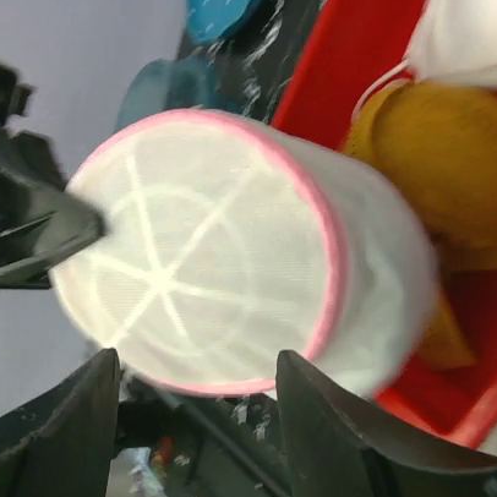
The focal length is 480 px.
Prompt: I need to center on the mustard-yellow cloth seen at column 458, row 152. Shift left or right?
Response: Right.

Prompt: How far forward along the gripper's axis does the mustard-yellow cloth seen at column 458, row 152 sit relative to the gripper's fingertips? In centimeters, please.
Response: 17.2 cm.

